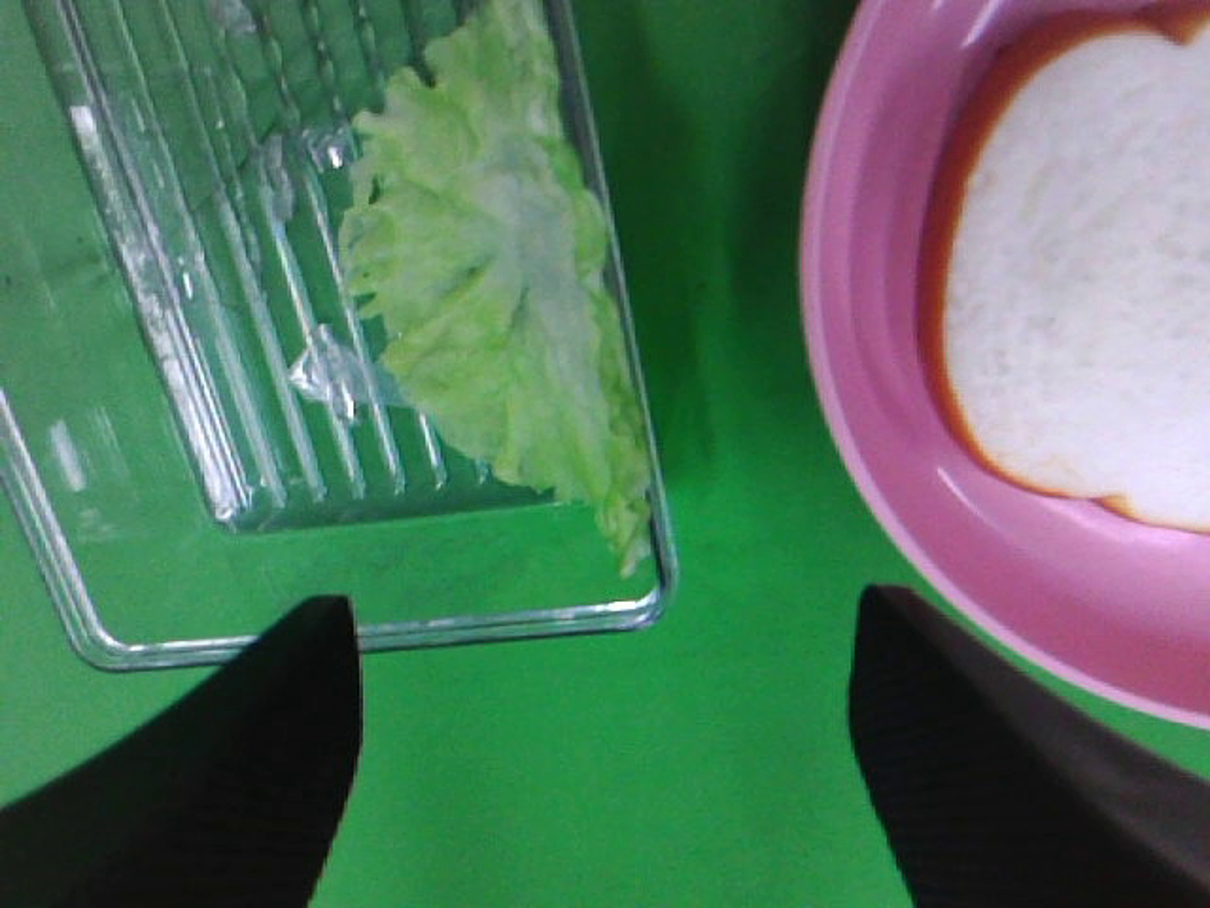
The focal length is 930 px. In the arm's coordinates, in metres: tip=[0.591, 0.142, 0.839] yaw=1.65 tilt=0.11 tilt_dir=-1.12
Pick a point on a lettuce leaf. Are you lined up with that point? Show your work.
Lettuce leaf: pixel (473, 227)
Spot straight below the gripper: (628, 465)
Offset right in the picture ≈ -0.037 m
Offset up in the picture ≈ 0.034 m
Picture right, in the arm's axes = (cos(yaw), sin(yaw)) = (cos(1.65), sin(1.65)) = (-0.079, 0.997)
Picture up, in the arm's axes = (-sin(yaw), cos(yaw)) = (-0.997, -0.079)
Move = offset right · picture right + offset up · picture up = -0.037 · (-0.079, 0.997) + 0.034 · (-0.997, -0.079) = (-0.031, -0.040) m
New position = tip + move = (0.591, 0.142) + (-0.031, -0.040) = (0.560, 0.102) m
Length of the move = √((-0.031)² + (-0.040)²) = 0.051 m
Lined up (within 0.02 m)? 0.051 ≥ 0.02, so no
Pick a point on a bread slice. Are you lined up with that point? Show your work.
Bread slice: pixel (1065, 263)
Spot straight below the gripper: (628, 465)
Offset right in the picture ≈ 0.080 m
Offset up in the picture ≈ 0.036 m
Picture right, in the arm's axes = (cos(yaw), sin(yaw)) = (cos(1.65), sin(1.65)) = (-0.079, 0.997)
Picture up, in the arm's axes = (-sin(yaw), cos(yaw)) = (-0.997, -0.079)
Move = offset right · picture right + offset up · picture up = 0.080 · (-0.079, 0.997) + 0.036 · (-0.997, -0.079) = (-0.042, 0.077) m
New position = tip + move = (0.591, 0.142) + (-0.042, 0.077) = (0.549, 0.219) m
Length of the move = √((-0.042)² + 0.077²) = 0.088 m
Lined up (within 0.02 m)? 0.088 ≥ 0.02, so no
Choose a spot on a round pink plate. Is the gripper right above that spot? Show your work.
Round pink plate: pixel (1093, 594)
Spot straight below the gripper: (628, 465)
Offset right in the picture ≈ 0.102 m
Offset up in the picture ≈ -0.038 m
Picture right, in the arm's axes = (cos(yaw), sin(yaw)) = (cos(1.65), sin(1.65)) = (-0.079, 0.997)
Picture up, in the arm's axes = (-sin(yaw), cos(yaw)) = (-0.997, -0.079)
Move = offset right · picture right + offset up · picture up = 0.102 · (-0.079, 0.997) + (-0.038) · (-0.997, -0.079) = (0.030, 0.105) m
New position = tip + move = (0.591, 0.142) + (0.030, 0.105) = (0.621, 0.247) m
Length of the move = √(0.030² + 0.105²) = 0.109 m
Lined up (within 0.02 m)? 0.109 ≥ 0.02, so no
